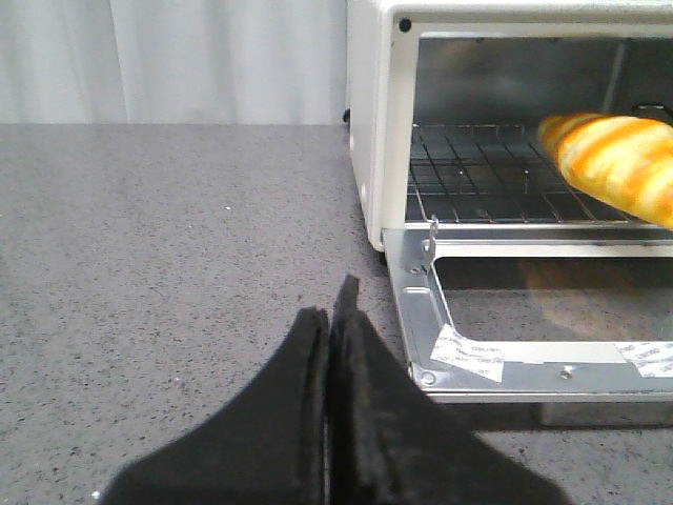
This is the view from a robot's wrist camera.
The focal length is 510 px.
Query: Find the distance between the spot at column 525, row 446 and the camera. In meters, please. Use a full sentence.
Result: The spot at column 525, row 446 sits 0.277 m from the camera.
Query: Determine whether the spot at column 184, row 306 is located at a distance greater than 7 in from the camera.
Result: yes
